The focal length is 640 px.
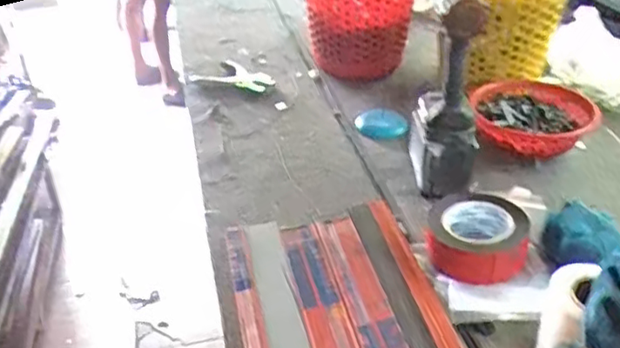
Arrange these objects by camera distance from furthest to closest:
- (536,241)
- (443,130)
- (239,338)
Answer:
(443,130), (536,241), (239,338)

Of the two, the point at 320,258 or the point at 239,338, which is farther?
the point at 320,258

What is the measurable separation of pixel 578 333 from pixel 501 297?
181 millimetres

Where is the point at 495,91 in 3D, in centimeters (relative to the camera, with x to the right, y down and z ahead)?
(31.0, -13.7, 106.9)

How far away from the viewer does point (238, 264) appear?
77.9 centimetres

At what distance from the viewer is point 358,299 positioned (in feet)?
2.396

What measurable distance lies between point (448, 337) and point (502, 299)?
111mm

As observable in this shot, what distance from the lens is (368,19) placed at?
1208 millimetres

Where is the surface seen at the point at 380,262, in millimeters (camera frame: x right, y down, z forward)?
(84, 106, 766)

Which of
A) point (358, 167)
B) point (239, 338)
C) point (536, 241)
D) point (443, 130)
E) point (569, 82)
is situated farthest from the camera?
point (569, 82)

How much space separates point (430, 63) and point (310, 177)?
1.407 feet

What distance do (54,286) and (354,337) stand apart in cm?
163.4

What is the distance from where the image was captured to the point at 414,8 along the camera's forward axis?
1.247 meters

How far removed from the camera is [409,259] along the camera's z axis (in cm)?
75.9

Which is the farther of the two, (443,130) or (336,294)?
(443,130)

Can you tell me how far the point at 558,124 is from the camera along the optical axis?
100.9cm

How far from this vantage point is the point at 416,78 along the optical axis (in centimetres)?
124.5

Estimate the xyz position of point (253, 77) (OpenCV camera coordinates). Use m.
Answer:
(-0.108, -0.186, 1.236)

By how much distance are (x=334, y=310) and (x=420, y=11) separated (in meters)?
0.748

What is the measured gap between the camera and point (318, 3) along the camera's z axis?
1156 millimetres

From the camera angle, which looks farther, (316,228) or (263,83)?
(263,83)

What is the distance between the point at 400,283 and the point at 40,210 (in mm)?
1689

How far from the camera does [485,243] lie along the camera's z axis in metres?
0.782
